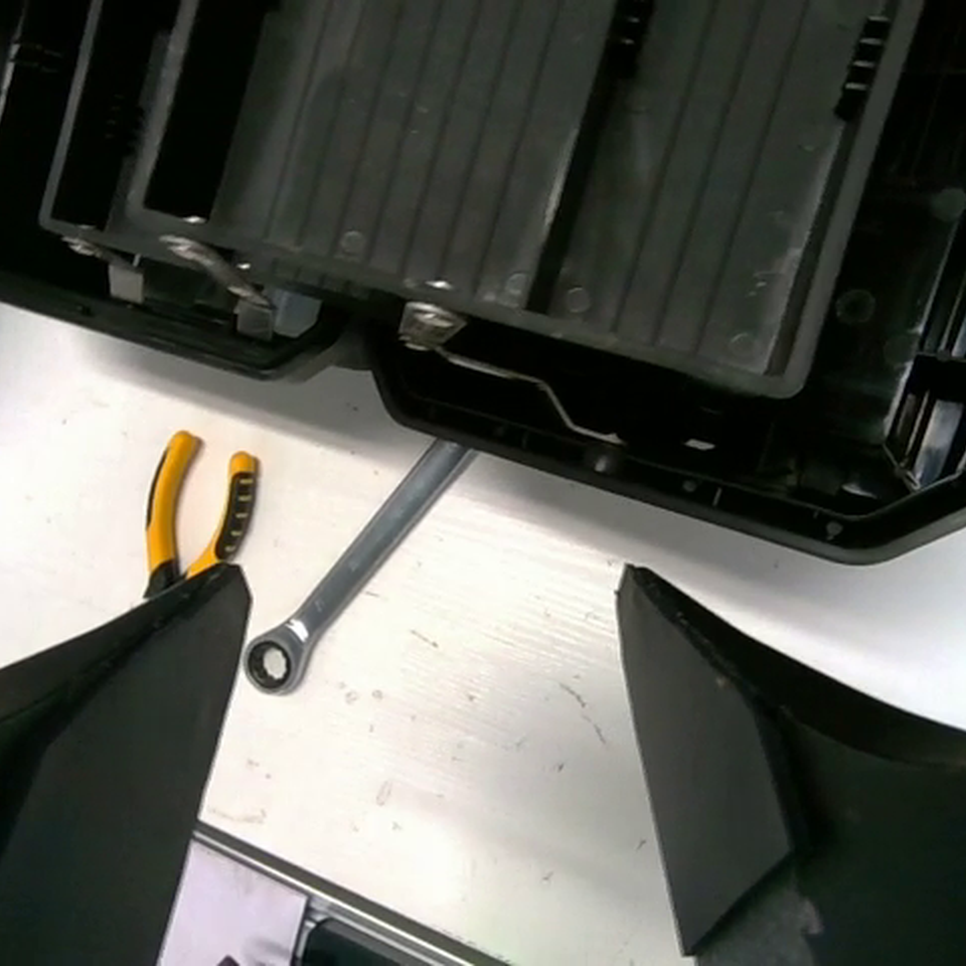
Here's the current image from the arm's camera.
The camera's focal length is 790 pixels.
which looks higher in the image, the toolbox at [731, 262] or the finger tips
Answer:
the toolbox at [731, 262]
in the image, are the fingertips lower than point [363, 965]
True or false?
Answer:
false
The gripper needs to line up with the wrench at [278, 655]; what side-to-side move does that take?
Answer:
9.6 centimetres to the left
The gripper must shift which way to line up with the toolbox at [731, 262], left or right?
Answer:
right
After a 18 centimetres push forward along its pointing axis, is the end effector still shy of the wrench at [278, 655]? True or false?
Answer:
false
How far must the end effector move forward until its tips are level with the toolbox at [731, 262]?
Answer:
7.1 centimetres
